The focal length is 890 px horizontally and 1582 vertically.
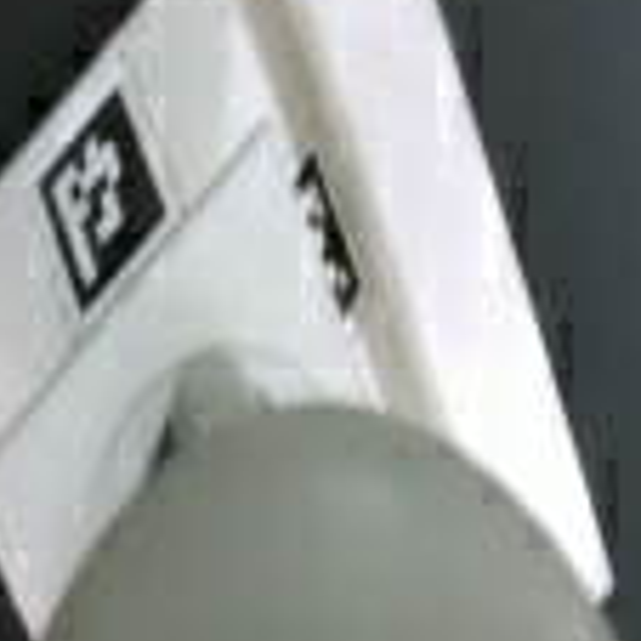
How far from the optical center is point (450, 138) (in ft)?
0.569

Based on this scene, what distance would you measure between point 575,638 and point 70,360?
0.081 meters

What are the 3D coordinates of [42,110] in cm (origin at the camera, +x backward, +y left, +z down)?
(-18.4, 5.8, -2.5)

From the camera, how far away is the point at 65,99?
0.177m

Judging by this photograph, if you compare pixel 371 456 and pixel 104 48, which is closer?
pixel 371 456

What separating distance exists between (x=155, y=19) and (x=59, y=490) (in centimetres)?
6.7

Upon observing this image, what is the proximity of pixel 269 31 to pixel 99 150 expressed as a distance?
0.119 feet

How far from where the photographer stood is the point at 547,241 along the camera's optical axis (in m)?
0.216

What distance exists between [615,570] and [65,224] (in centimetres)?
14.4

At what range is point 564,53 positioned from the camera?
0.694 feet

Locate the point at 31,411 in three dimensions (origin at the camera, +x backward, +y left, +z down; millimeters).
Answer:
(-129, 43, 8)

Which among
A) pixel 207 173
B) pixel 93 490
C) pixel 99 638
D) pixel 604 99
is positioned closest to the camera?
pixel 99 638

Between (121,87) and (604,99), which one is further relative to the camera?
(604,99)

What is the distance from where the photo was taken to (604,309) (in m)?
0.222

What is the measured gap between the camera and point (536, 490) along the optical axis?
18.9 cm

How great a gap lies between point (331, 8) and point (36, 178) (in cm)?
6.1

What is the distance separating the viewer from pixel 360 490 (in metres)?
0.082

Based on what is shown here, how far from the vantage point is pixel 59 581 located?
0.132 metres

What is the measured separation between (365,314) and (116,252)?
54 millimetres

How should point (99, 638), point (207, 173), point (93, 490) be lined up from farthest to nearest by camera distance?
point (207, 173)
point (93, 490)
point (99, 638)

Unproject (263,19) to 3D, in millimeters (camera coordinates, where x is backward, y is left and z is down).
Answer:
(-179, 11, -33)

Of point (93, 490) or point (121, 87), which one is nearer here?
point (93, 490)

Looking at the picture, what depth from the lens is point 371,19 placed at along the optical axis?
16.7 cm
